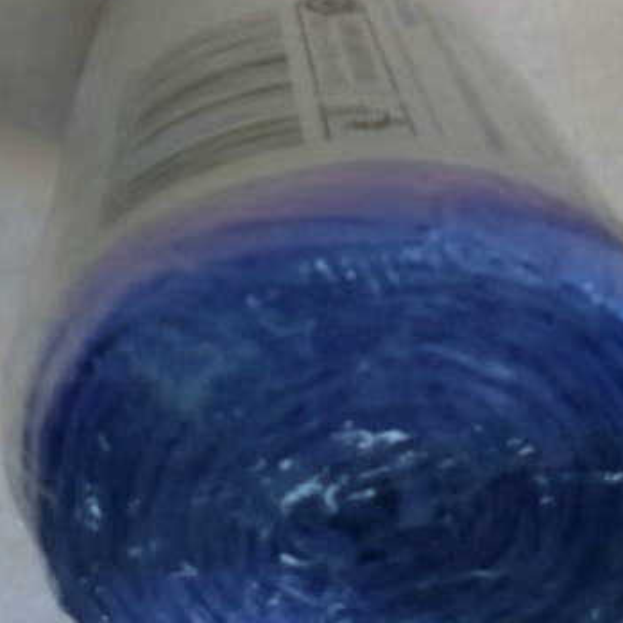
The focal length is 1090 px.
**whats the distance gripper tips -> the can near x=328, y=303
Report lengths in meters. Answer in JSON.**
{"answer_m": 0.042}

